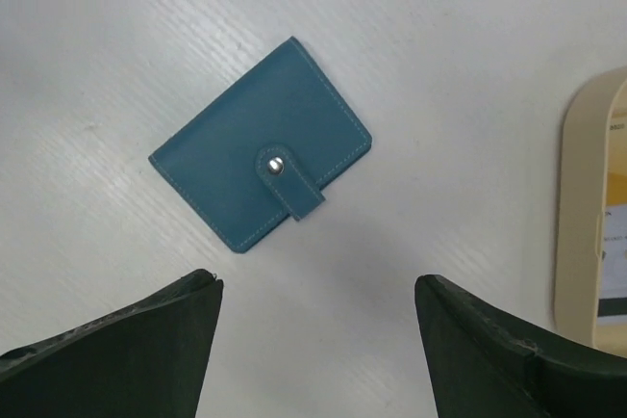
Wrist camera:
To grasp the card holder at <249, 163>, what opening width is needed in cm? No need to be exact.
about 10 cm
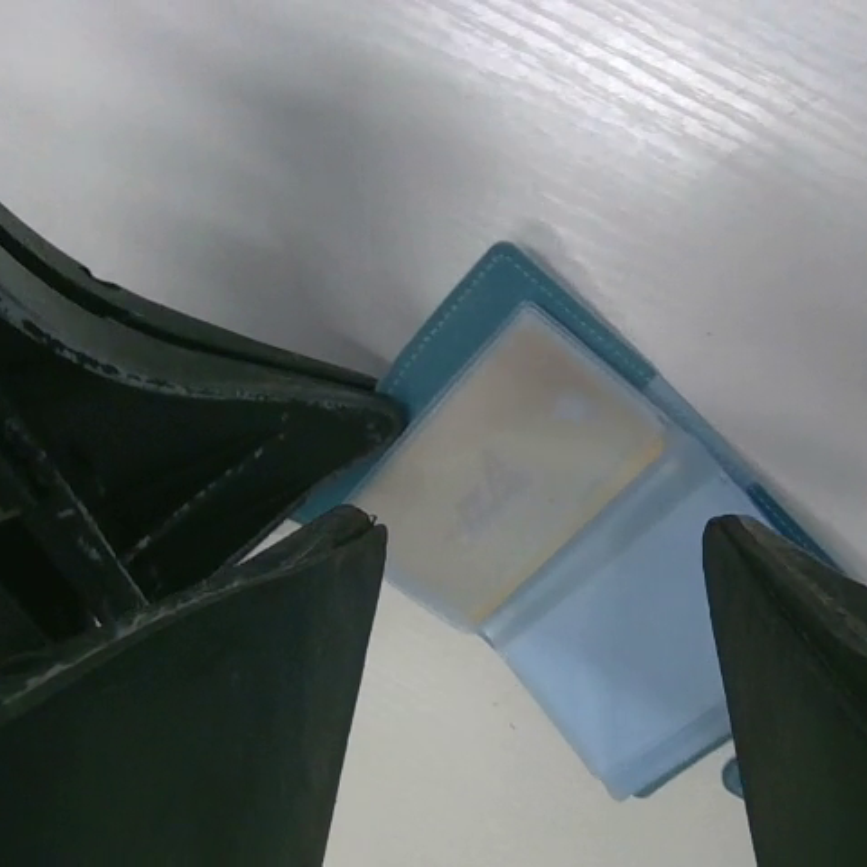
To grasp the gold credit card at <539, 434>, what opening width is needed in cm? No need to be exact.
about 6 cm
